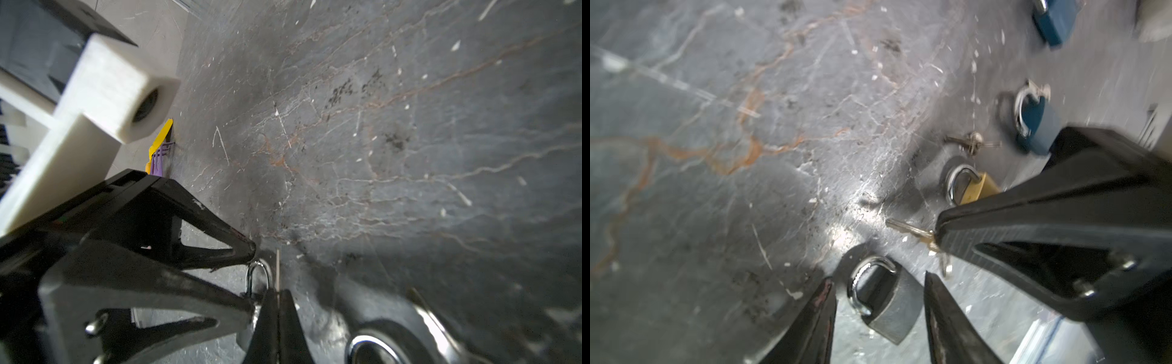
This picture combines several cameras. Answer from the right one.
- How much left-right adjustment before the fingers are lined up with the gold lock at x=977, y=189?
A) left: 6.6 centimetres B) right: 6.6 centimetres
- B) right: 6.6 centimetres
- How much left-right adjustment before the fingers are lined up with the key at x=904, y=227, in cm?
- Right: 1.5 centimetres.
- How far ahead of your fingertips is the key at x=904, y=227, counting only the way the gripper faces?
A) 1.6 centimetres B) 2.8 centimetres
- B) 2.8 centimetres
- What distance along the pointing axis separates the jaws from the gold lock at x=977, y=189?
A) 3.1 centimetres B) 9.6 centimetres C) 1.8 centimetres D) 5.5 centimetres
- D) 5.5 centimetres
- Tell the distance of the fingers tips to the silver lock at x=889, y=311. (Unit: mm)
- 19 millimetres.
